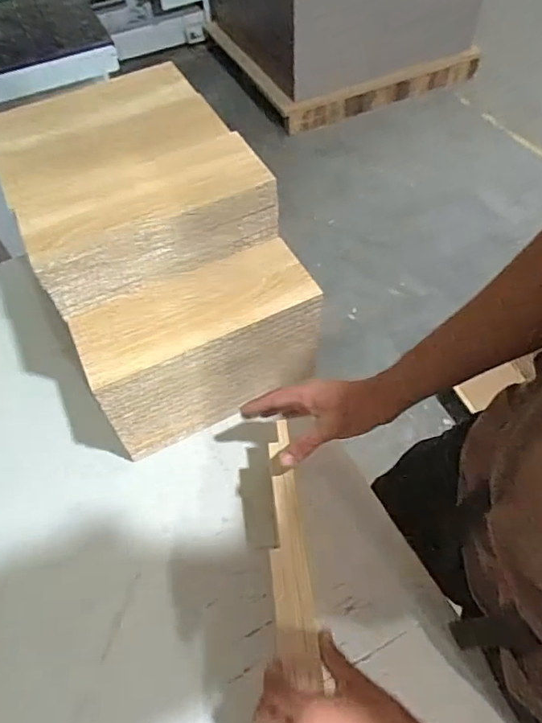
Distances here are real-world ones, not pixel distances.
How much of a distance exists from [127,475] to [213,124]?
493mm

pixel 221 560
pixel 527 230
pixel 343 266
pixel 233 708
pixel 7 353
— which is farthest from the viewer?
pixel 527 230

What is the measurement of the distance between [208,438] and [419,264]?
60.70 inches

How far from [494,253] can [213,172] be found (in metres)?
1.78

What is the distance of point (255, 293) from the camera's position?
2.122 ft

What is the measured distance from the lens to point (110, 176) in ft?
2.04

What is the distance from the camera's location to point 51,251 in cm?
54.6

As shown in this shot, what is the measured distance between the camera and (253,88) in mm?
2540

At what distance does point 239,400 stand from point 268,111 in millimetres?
2205

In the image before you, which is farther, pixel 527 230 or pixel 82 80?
pixel 527 230

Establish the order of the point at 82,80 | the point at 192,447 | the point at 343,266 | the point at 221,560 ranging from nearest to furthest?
the point at 221,560, the point at 192,447, the point at 82,80, the point at 343,266

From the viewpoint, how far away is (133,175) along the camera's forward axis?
622 millimetres

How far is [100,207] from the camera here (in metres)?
0.59

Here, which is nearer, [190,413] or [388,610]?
[388,610]

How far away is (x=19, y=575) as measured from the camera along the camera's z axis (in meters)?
0.62

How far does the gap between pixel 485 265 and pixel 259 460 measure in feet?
5.56

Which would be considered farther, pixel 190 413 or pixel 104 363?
pixel 190 413

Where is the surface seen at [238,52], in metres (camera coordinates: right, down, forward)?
(-0.153, -1.450, 2.369)

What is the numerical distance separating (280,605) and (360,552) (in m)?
0.15

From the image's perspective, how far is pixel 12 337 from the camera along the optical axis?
83.7cm

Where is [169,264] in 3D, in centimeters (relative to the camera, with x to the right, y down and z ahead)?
(-12.7, -12.1, 63.1)

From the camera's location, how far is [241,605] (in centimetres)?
62.3

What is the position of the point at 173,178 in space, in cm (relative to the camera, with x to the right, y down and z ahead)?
(-11.9, -22.4, 61.6)
